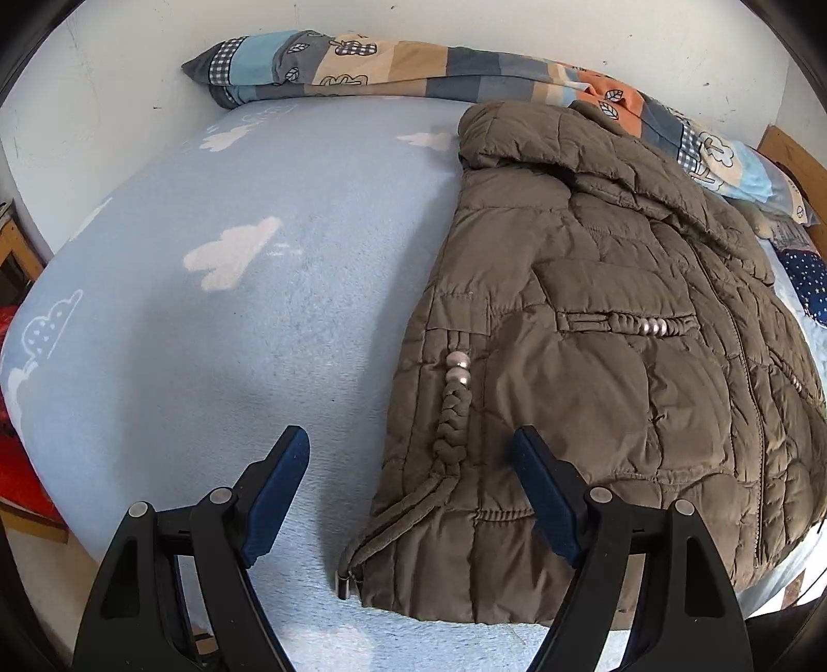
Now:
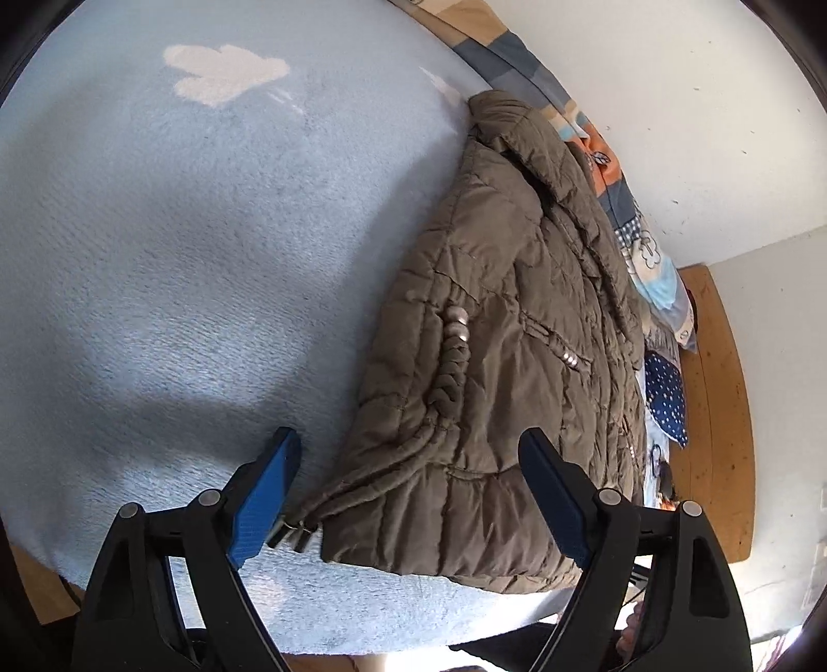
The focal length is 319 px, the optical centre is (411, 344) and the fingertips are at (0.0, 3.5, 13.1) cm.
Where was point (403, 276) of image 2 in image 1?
[399, 348]
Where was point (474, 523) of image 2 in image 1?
[511, 568]
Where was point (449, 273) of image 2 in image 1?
[441, 324]
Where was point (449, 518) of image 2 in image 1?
[476, 564]
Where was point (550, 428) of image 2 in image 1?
[623, 428]
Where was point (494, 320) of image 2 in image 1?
[506, 343]
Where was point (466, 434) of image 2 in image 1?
[487, 474]
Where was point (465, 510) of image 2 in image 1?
[495, 555]
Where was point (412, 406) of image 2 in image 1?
[411, 463]
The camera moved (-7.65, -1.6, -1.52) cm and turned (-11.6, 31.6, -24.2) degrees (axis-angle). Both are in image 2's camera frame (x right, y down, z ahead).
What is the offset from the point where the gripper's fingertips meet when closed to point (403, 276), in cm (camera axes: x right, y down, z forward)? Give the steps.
In image 1: (399, 348)
Lens distortion: small
Corrected for the turn = (399, 348) rotated by (11.6, -31.6, 24.2) degrees = (216, 227)
Parallax in x = 216 - 403 = -187 px
Pixels from centre = 216 - 411 = -195 px
Depth = (focal length * move right - pixels from centre * move ahead) / parallax = (319 * (-7.65) - (-195) * (-1.52)) / (-187) = (-2440.35 - 296.4) / (-187) = -2736.75 / (-187) = 14.6 cm
Right of the camera = (x - centre x) * depth / focal length = (403 - 411) * 14.6 / 319 = -0.4 cm
Down from the camera = (y - centre y) * depth / focal length = (276 - 344) * 14.6 / 319 = -3.1 cm
Offset = (right, down, depth) - fingertips = (-0.4, -3.1, 14.6) - (0.0, 3.5, 13.1) = (-0.4, -6.6, 1.5) cm
Would closing now pinch that exact spot? no
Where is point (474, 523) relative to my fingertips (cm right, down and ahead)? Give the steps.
In image 1: (511, 568)
Lens distortion: large, but it has little effect on this depth
Corrected for the turn = (511, 568) rotated by (11.6, -31.6, 24.2) degrees = (251, 476)
Parallax in x = 251 - 474 = -223 px
Pixels from centre = 251 - 411 = -160 px
Depth = (focal length * move right - pixels from centre * move ahead) / parallax = (319 * (-7.65) - (-160) * (-1.52)) / (-223) = (-2440.35 - 243.2) / (-223) = -2683.55 / (-223) = 12.0 cm
Right of the camera ~ 2.7 cm
Down from the camera ~ 7.7 cm
Offset = (right, down, depth) - fingertips = (2.7, 7.7, 12.0) - (0.0, 3.5, 13.1) = (2.7, 4.2, -1.1) cm
Would closing now pinch that exact spot? no
